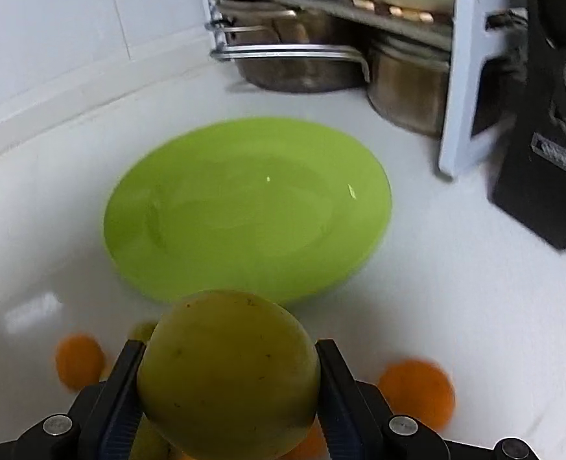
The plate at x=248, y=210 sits 30.8cm from the camera.
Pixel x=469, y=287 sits 24.7cm from the camera.
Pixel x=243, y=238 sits 28.7cm from the camera.
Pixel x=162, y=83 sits 52.4cm from the camera.
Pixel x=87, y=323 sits 24.3cm from the camera.
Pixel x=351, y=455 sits 7.4cm from the camera.
